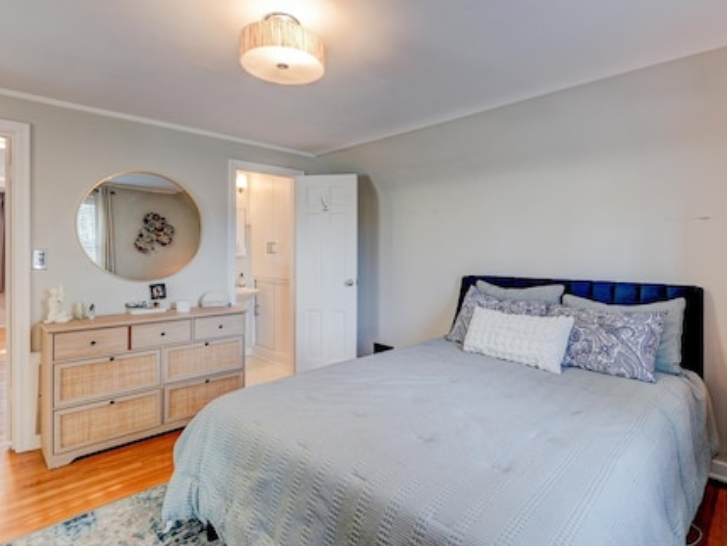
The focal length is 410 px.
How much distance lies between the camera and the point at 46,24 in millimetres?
2040

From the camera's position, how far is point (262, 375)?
4561mm

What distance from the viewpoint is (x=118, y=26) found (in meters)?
2.03

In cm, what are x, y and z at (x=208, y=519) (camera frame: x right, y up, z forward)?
(-60, -98, 177)

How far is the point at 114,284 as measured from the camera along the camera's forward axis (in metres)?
3.34

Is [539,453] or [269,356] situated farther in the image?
[269,356]

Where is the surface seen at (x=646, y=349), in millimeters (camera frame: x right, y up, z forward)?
(1421, -381, 1941)

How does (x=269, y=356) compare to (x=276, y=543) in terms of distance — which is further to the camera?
(x=269, y=356)

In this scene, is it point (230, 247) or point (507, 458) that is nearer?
point (507, 458)

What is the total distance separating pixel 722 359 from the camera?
6.80 ft

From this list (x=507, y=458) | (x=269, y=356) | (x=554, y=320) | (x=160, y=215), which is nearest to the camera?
(x=507, y=458)

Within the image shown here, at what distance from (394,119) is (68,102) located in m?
2.29

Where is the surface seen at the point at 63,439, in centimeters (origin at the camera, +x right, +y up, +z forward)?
(-180, -101, 280)

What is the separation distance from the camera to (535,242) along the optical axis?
111 inches

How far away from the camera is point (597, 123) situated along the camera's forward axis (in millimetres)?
2441

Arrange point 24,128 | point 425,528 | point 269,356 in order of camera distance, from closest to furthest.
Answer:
point 425,528
point 24,128
point 269,356

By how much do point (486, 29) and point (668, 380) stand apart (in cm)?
190

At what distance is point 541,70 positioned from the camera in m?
2.30

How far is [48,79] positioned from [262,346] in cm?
332

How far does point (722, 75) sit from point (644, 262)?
3.48 feet

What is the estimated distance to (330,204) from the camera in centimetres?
400

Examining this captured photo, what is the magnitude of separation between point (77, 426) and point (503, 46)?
3376 mm

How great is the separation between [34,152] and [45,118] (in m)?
0.24
